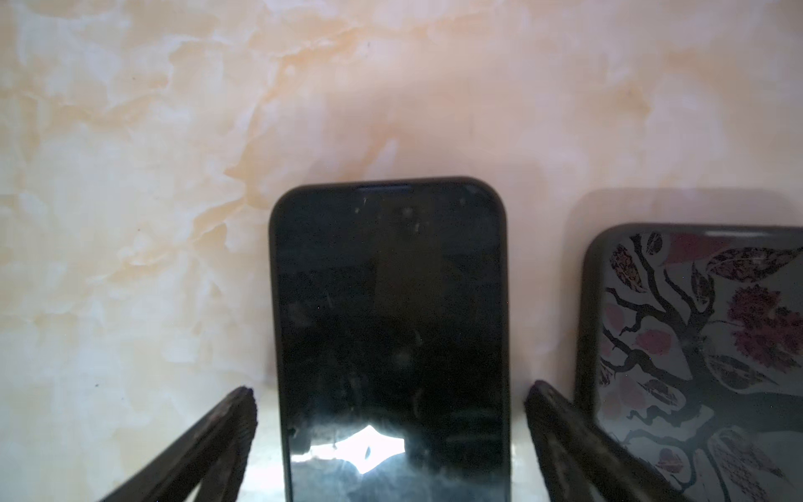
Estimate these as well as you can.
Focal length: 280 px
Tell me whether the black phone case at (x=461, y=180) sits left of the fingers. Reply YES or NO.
NO
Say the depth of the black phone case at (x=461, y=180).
In camera coordinates, the black phone case at (x=461, y=180) has a depth of 3.4 in.
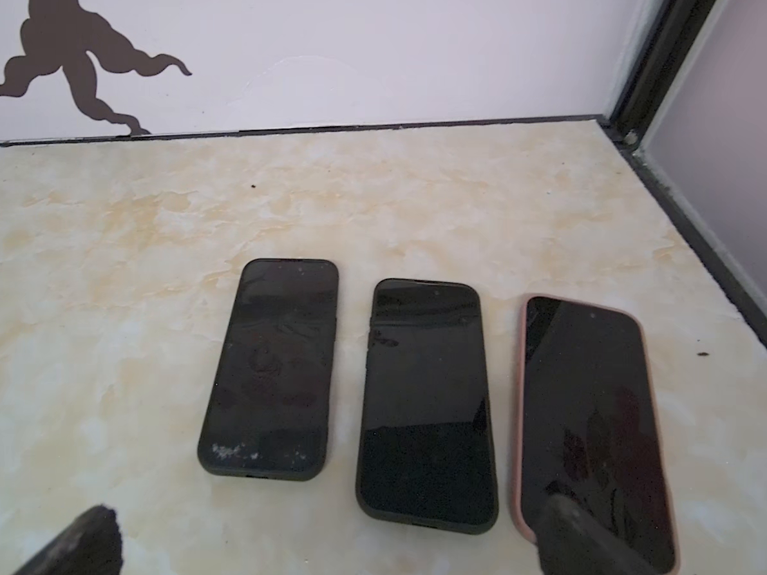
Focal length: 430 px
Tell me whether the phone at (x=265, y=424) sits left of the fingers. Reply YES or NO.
YES
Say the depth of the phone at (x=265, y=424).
In camera coordinates, the phone at (x=265, y=424) has a depth of 10.1 in.
